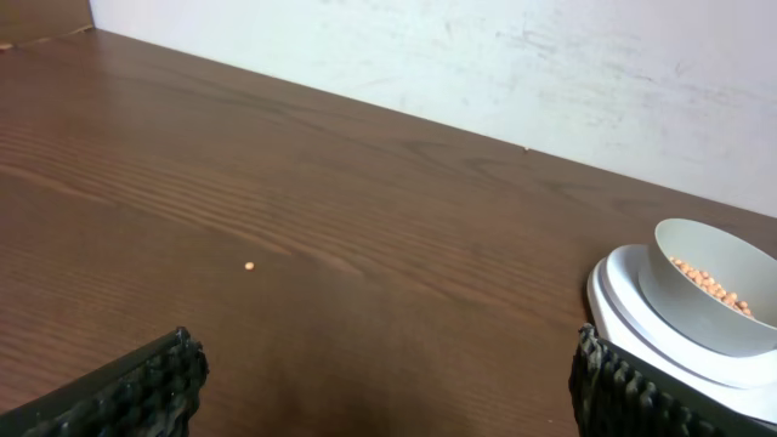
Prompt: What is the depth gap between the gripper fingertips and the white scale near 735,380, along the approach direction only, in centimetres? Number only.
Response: 13.0

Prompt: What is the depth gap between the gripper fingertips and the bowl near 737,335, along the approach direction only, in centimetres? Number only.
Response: 13.1

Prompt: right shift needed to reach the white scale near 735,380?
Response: Yes.

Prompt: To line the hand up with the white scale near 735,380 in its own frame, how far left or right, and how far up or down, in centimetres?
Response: right: 24.6 / down: 15.5

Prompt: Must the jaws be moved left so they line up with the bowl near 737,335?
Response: No.

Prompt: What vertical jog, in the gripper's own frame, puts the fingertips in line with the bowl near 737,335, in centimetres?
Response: down: 11.4

